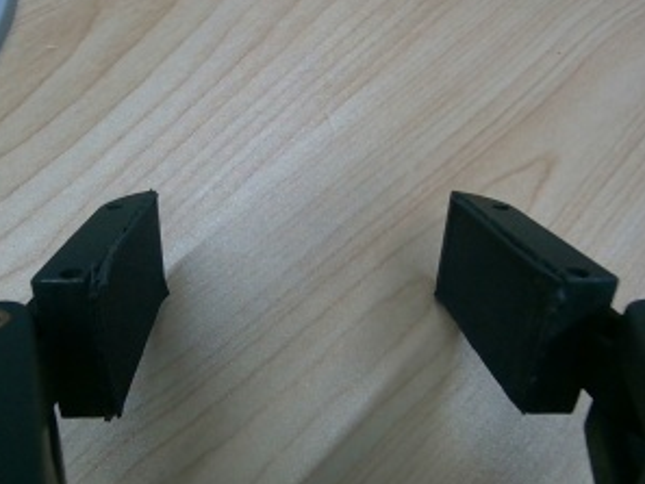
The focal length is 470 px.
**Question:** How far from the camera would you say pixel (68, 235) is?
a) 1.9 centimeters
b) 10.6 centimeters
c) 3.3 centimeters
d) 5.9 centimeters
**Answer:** b

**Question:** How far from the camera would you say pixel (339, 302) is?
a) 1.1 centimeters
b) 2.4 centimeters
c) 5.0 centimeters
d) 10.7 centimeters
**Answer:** d

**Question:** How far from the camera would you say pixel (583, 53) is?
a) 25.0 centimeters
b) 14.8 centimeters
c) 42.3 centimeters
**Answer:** b

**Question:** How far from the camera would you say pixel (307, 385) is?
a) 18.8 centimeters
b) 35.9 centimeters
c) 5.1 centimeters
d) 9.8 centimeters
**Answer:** d

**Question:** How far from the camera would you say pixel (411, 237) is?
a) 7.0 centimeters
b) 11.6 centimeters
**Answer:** b

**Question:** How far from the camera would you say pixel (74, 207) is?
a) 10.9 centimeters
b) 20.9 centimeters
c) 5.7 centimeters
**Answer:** a

